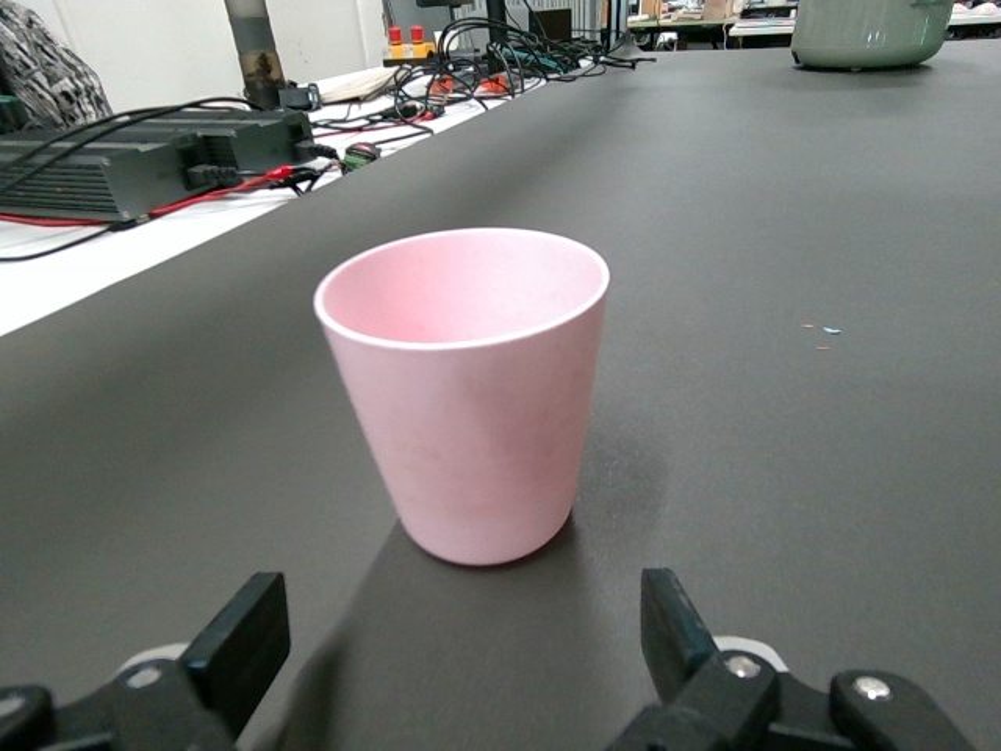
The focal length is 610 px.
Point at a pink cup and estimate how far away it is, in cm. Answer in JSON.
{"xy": [449, 426], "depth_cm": 14.2}
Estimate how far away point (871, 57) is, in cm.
102.2
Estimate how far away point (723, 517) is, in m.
0.19
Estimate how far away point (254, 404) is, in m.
0.26
